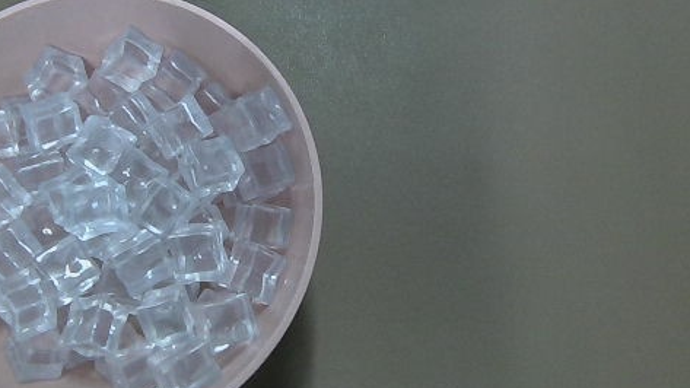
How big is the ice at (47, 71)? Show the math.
Real span: about 3.0 cm
Edges: (24, 75), (84, 67)
Span in the image = sqrt((84 - 24)^2 + (75 - 67)^2) = 61 px
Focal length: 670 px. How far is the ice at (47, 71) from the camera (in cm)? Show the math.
Depth = focal length * real span / span in the image = 670 * 3.0 / 61 = 33.0 cm
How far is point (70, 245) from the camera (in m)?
0.320
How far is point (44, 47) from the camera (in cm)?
33.7
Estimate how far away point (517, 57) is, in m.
0.403
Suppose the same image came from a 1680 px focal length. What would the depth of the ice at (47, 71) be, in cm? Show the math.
Depth = focal length * real span / span in the image = 1680 * 3.0 / 61 = 82.6 cm
